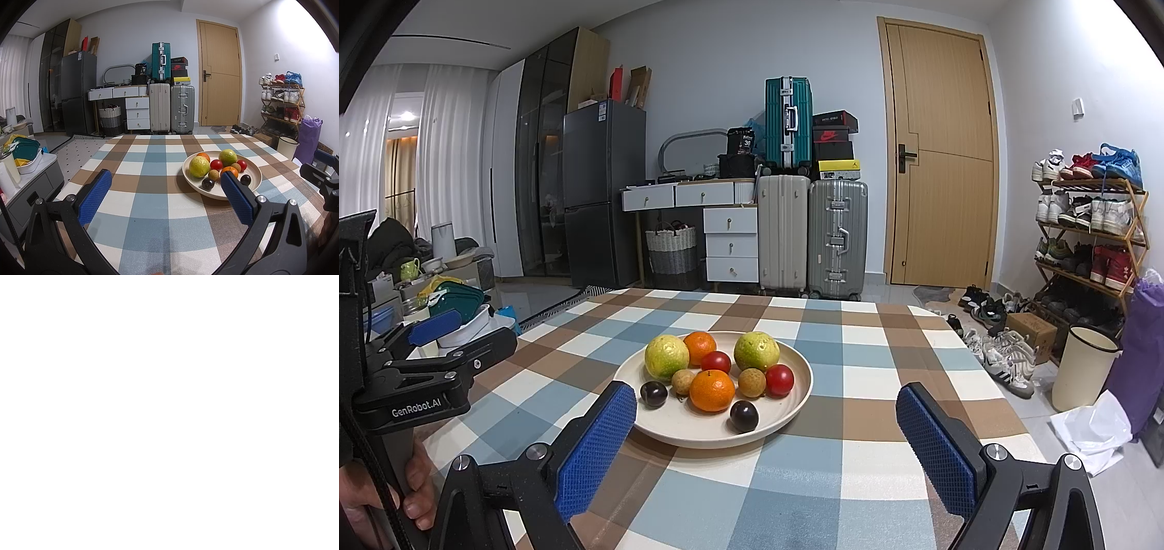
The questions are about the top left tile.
**Is the suitcases seen at (161, 110) small enough across to fit a 0.6 m opening? (Y/N)**
Y

**Can you tell how far the suitcases seen at (161, 110) is from the camera? Roughly is fine. Answer in a sentence.**
From the viewpoint of this photo, the suitcases seen at (161, 110) are 1.8 m away.

**Between the door seen at (220, 74) and the suitcases seen at (161, 110), what's the distance? Roughly is fine. Answer in a sentence.**
The actual distance between the door seen at (220, 74) and the suitcases seen at (161, 110) is close to 1.4 m.

**Range to the door seen at (220, 74)? Roughly is fine. Answer in a sentence.**
The distance between the lens and the door seen at (220, 74) is 2.1 m.

**For this image, determine the depth of the checked tablecloth seen at (148, 203). Roughly is fine. Answer in a sentence.**
The camera sees the checked tablecloth seen at (148, 203) at a depth of 0.2 m.

